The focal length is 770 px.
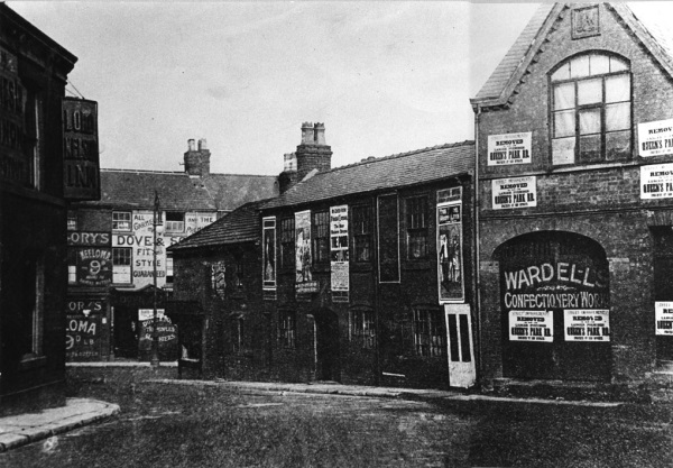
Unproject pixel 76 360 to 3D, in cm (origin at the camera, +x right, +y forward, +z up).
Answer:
(-1470, 4344, -718)

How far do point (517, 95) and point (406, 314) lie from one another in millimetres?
6854

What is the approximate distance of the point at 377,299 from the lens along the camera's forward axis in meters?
22.5

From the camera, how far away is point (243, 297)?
28828mm

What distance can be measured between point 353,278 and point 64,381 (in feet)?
31.9

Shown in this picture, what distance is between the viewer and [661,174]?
1599 centimetres

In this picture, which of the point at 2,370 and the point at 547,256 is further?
the point at 547,256

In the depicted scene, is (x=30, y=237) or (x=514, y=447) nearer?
(x=514, y=447)

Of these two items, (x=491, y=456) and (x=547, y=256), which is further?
(x=547, y=256)

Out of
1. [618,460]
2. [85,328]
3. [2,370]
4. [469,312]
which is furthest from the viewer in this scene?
[85,328]

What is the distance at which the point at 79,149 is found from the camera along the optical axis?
15.8 metres

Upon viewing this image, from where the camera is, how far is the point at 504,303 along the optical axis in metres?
18.6

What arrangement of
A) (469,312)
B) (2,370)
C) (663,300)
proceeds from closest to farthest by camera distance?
(2,370)
(663,300)
(469,312)

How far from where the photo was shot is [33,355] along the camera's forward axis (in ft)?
49.1

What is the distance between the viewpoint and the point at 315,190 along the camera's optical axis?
2655cm

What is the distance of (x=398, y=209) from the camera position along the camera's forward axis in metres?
22.0

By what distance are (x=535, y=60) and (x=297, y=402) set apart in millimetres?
9577

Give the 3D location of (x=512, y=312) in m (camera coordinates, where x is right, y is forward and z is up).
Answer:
(4.22, 18.44, -1.89)

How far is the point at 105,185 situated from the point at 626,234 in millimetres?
34723

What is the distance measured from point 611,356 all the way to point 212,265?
59.5 feet

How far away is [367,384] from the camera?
2284cm

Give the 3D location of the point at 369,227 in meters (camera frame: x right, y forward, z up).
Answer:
(1.00, 23.08, 0.20)

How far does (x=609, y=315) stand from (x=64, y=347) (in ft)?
38.8
